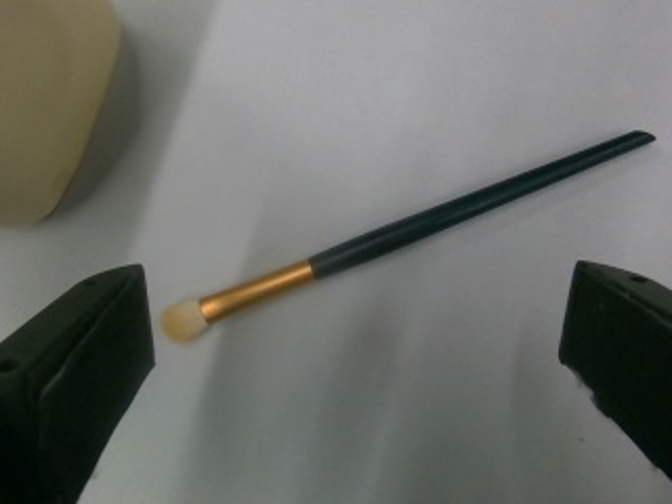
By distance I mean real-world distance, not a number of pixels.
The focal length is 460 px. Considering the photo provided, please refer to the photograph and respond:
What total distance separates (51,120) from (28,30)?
0.079 feet

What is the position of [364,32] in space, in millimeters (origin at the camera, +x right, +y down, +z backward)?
(9, -70, -146)

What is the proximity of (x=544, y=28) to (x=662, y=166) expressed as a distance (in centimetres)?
5.6

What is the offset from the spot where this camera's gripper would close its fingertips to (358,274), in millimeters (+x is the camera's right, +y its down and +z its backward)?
(3, -1, -28)

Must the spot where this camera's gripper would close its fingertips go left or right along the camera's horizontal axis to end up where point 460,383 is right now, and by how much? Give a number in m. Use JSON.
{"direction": "right", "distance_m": 0.034}

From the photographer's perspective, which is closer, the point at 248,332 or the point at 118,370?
the point at 118,370

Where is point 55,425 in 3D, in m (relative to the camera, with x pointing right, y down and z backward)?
(-0.038, 0.023, -0.059)

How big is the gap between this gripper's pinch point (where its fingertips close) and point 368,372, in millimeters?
39

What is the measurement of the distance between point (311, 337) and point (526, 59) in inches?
4.30

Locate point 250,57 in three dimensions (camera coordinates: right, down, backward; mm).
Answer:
(-28, -63, -146)

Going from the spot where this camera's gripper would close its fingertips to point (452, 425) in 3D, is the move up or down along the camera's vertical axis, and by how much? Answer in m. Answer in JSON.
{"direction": "down", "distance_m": 0.045}

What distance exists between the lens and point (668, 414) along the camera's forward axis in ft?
0.229

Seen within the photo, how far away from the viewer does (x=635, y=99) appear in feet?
0.471

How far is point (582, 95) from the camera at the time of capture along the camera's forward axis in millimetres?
144

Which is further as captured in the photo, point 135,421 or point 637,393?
point 135,421

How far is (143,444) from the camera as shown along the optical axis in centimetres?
13.9

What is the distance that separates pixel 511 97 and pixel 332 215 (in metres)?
0.066

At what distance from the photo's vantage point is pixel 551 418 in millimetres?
138

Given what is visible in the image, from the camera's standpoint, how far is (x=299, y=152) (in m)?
0.144

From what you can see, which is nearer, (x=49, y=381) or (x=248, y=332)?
(x=49, y=381)

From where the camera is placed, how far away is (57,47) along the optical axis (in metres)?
0.114

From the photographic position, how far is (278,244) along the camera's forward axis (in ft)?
0.466

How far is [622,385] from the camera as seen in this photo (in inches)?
3.06

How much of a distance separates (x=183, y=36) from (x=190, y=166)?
44 millimetres

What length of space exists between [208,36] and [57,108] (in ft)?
0.175
